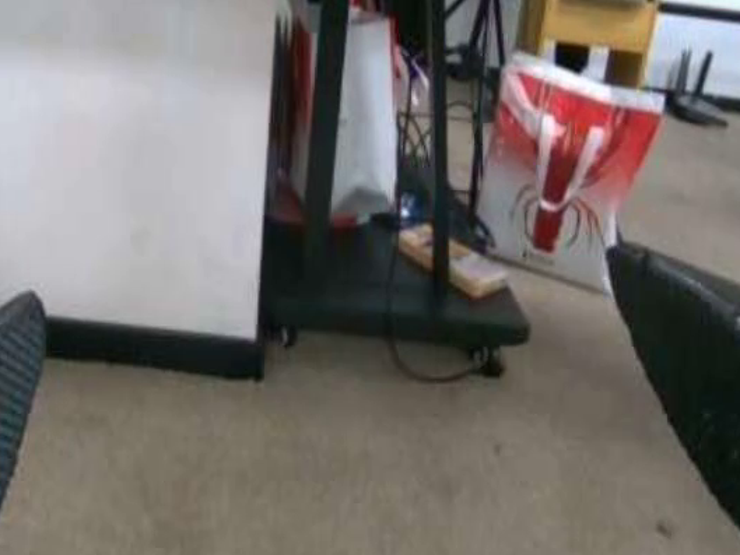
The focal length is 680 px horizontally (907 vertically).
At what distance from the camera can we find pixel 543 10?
2.15m

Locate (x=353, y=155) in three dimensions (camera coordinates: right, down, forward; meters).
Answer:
(-0.027, -0.150, 1.119)

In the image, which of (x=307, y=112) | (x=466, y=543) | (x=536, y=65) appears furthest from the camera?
(x=536, y=65)

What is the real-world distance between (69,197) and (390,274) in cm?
52.8

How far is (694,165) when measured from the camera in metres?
2.41

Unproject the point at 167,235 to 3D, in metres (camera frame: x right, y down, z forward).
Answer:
(-0.276, -0.042, 0.901)

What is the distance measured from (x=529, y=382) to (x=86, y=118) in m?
0.73

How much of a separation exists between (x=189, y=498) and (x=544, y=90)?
0.95 metres

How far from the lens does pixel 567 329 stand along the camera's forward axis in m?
1.29

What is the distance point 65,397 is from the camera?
0.87m

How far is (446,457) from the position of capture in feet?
3.07

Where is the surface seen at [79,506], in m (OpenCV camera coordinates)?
(-0.324, 0.195, 0.730)

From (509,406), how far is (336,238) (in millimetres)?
363

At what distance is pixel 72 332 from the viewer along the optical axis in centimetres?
91.7

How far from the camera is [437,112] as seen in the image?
1050 mm

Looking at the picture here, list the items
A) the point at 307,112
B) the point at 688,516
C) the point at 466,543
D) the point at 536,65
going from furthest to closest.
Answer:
the point at 536,65 > the point at 307,112 > the point at 688,516 > the point at 466,543

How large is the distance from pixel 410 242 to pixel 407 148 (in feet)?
1.61

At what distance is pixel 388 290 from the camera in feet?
3.63

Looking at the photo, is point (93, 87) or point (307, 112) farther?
point (307, 112)

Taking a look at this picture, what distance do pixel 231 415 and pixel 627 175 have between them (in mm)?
860

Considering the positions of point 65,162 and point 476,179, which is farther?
point 476,179

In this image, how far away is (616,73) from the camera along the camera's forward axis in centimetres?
235.9

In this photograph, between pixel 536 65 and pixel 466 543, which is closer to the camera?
pixel 466 543
